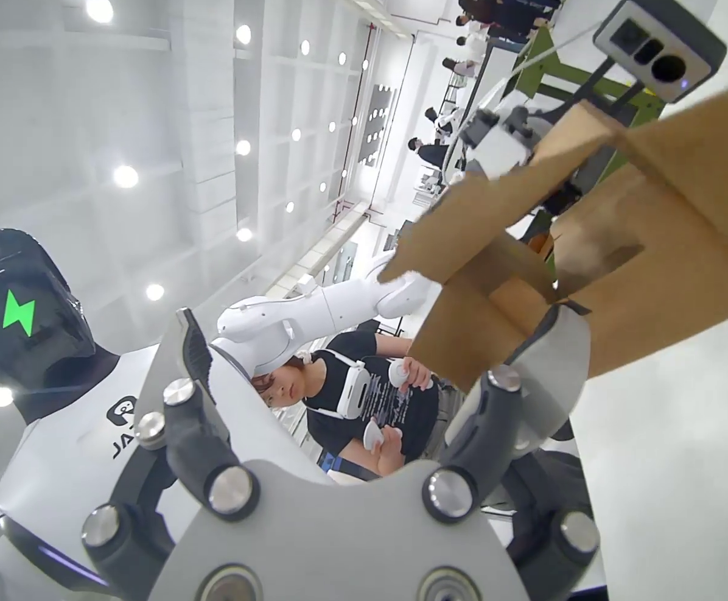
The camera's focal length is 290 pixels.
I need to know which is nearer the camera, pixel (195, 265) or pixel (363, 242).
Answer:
Pixel (195, 265)
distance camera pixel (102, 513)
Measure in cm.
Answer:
6 centimeters
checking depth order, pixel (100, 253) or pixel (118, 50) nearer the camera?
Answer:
Pixel (118, 50)
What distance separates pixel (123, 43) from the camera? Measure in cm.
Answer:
285 centimeters
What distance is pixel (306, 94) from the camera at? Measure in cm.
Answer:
508 centimeters
